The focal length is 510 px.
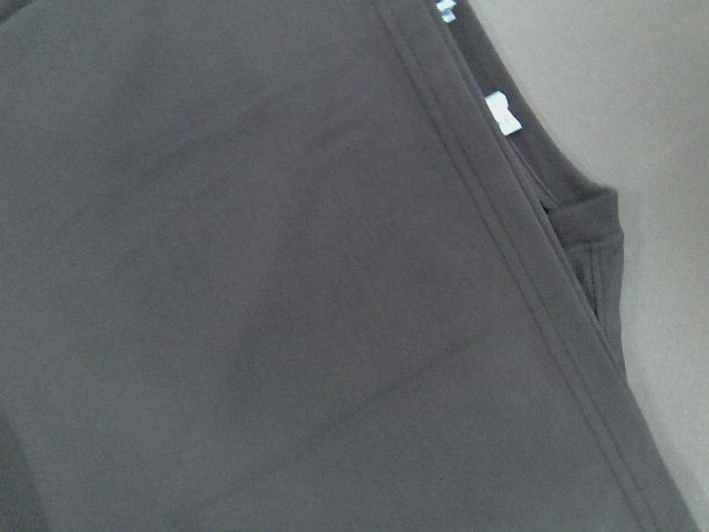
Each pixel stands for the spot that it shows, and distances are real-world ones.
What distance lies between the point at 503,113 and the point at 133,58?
7.19 inches

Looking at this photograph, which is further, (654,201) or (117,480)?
(117,480)

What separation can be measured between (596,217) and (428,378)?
10.3cm

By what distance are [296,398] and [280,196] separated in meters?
0.10

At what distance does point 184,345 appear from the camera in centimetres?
25.7

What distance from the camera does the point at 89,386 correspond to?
266mm

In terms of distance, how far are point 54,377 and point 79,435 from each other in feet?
0.11

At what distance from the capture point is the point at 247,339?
25.1cm

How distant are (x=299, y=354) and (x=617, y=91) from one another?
186 millimetres

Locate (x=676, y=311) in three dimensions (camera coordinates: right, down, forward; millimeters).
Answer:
(139, 21, 222)

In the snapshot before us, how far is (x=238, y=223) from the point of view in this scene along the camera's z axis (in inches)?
9.84

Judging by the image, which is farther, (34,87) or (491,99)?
(34,87)

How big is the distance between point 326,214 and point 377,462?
0.12m

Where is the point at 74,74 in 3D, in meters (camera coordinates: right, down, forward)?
(-0.144, -0.097, 0.262)

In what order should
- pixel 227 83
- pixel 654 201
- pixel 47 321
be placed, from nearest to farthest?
pixel 654 201 → pixel 227 83 → pixel 47 321

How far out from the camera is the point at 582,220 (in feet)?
0.73

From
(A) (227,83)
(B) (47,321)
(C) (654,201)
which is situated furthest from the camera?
(B) (47,321)

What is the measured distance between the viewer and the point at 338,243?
0.24 m

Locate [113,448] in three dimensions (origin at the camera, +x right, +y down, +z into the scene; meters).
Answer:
(-0.126, 0.095, 0.265)

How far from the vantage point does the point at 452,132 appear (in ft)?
0.76

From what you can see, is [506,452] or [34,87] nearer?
[506,452]

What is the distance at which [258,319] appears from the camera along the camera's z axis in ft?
0.82

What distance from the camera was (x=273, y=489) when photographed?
0.25 metres
